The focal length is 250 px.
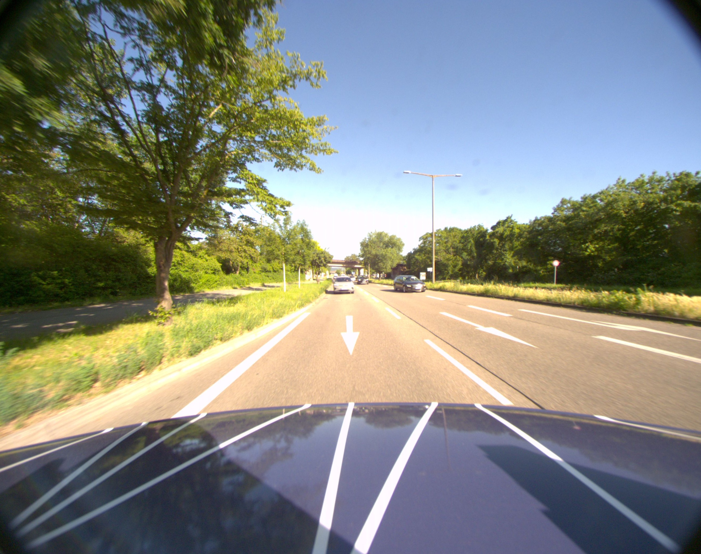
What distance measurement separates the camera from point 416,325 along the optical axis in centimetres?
942

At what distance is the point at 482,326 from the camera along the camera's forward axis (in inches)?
357

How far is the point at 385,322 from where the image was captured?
10.2 m

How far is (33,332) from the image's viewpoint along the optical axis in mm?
6834

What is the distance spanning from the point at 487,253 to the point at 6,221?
54295 millimetres

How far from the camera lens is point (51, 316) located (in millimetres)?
9125

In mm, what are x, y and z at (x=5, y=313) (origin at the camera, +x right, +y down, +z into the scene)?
(-12879, 1238, 9163)

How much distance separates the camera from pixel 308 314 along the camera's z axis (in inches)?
445

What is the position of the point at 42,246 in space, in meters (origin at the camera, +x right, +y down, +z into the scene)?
(-13.20, -1.44, 10.52)

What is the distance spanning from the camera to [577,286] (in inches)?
1179

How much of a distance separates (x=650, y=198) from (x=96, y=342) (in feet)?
131

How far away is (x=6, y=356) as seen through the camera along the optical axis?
4.73m

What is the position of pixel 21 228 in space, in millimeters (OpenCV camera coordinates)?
(-15148, -2342, 11279)

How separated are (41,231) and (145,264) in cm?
464

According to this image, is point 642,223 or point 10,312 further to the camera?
point 642,223

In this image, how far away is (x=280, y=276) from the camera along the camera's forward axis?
152 feet

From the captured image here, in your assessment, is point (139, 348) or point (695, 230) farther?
point (695, 230)

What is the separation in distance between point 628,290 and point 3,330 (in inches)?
1631

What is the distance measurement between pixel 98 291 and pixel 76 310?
8.99 ft

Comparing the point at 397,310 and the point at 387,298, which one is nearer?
the point at 397,310

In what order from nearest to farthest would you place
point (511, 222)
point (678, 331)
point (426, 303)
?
point (678, 331) → point (426, 303) → point (511, 222)

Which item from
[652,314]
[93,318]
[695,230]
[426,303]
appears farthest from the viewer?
[695,230]

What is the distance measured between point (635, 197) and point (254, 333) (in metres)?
38.7
